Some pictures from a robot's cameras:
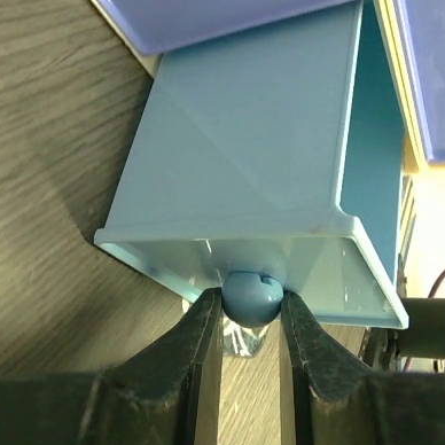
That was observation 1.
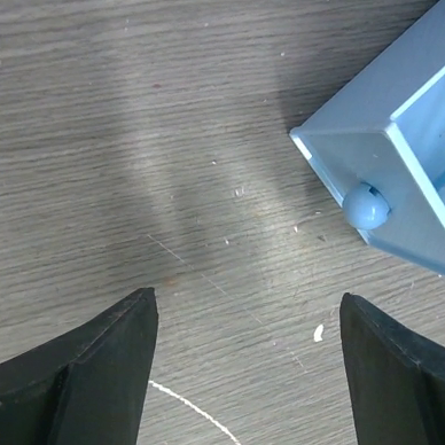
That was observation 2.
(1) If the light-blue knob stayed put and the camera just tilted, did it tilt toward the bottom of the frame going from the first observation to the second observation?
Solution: yes
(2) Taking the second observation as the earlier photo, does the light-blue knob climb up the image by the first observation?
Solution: no
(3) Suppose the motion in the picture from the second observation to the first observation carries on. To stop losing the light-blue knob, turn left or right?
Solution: left
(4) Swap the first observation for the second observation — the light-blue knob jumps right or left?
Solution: right
